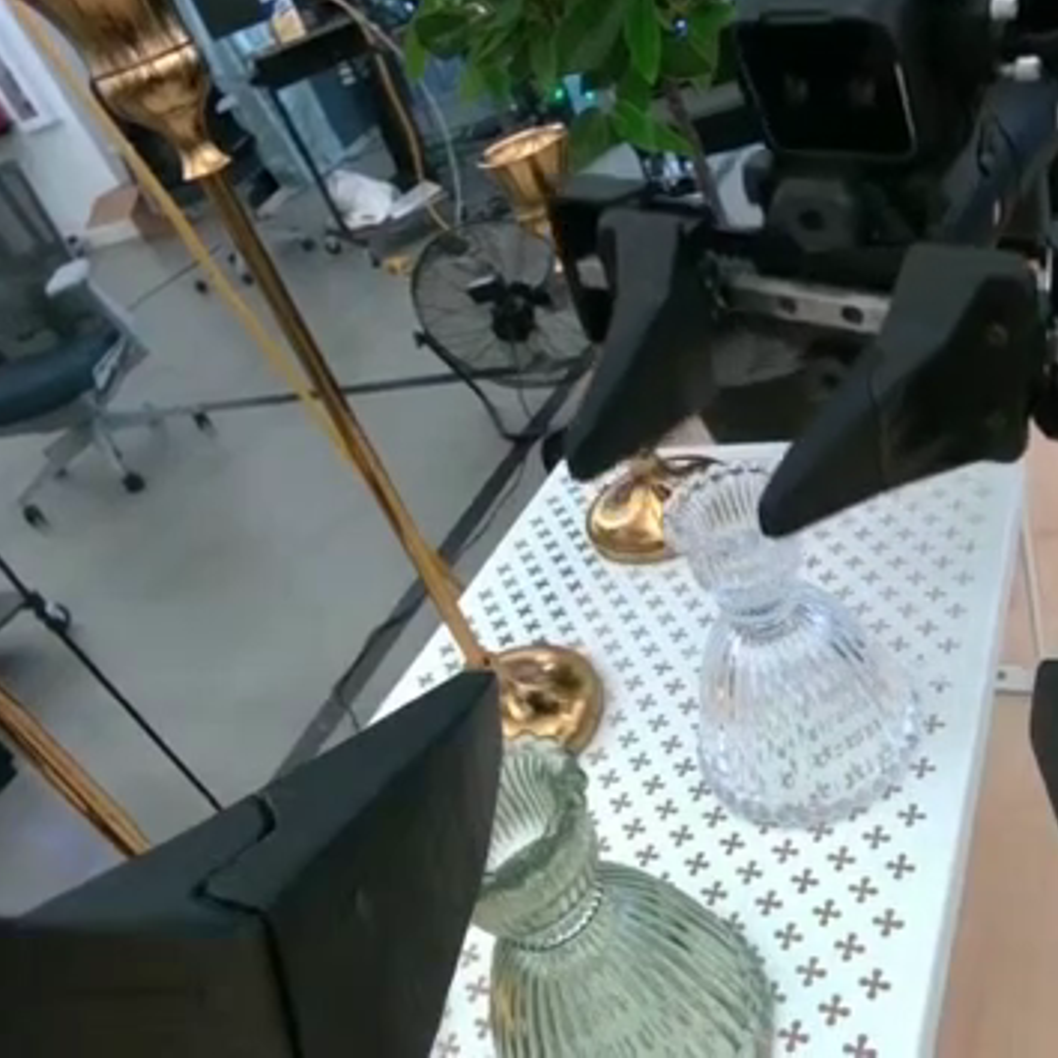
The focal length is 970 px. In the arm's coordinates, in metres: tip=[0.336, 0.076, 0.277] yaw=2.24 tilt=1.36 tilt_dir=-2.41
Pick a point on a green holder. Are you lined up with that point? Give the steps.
Green holder: at (605, 939)
Spot straight below the gripper: below the picture
Error right in the picture ≈ -0.053 m
Error up in the picture ≈ 0.042 m
Picture right, in the arm's axes = (cos(yaw), sin(yaw)) = (cos(2.24), sin(2.24)) = (-0.620, 0.784)
Picture up, in the arm's axes = (-sin(yaw), cos(yaw)) = (-0.784, -0.620)
Move = error right × picture right + error up × picture up = -0.053 × (-0.620, 0.784) + 0.042 × (-0.784, -0.620) = (0.000, -0.068) m
Target = tip + move = (0.336, 0.076) + (0.000, -0.068) = (0.336, 0.008) m
Length of the move = √(0.000² + (-0.068)²) = 0.068 m
Lined up (within 0.02 m)? 0.068 ≥ 0.02, so no
